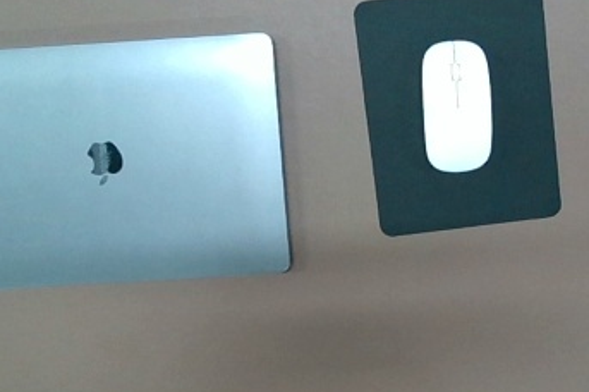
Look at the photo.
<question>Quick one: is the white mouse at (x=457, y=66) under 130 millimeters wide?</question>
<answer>Yes.</answer>
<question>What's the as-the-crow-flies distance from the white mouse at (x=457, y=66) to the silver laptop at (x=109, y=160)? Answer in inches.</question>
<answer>It's about 12.5 inches.</answer>
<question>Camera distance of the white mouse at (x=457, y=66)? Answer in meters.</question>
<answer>0.581 meters, roughly.</answer>
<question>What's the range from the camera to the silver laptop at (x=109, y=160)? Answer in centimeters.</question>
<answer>Depth: 58.3 centimeters.</answer>
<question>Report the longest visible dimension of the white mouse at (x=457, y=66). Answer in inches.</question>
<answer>Roughly 4.4 inches.</answer>
